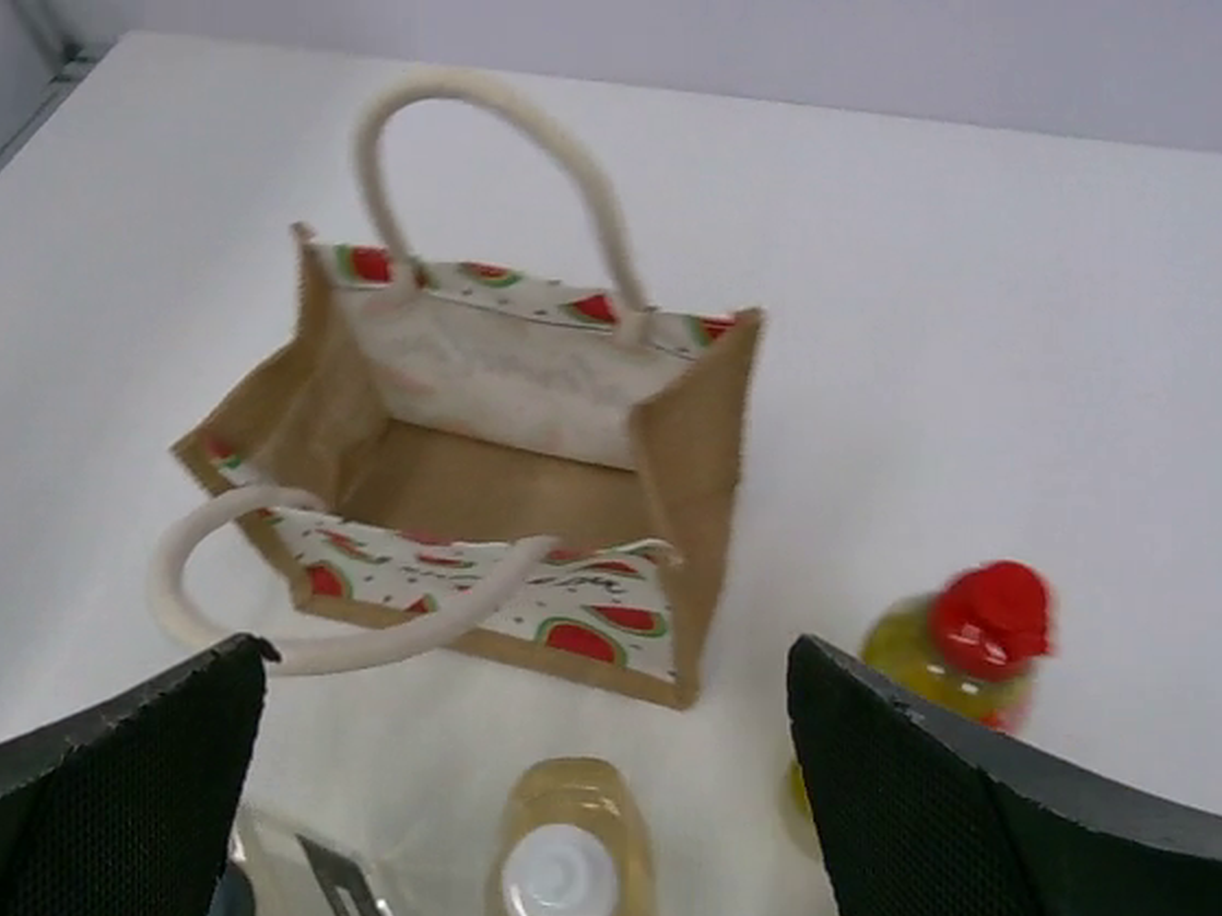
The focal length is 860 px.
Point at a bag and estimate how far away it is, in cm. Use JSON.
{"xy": [482, 460], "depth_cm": 50.2}
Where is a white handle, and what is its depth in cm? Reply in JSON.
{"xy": [466, 611], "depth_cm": 27.4}
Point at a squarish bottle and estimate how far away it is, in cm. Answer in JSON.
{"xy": [569, 897], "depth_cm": 22.3}
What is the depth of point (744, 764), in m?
0.410
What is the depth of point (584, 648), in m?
0.431
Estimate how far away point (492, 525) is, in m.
0.483
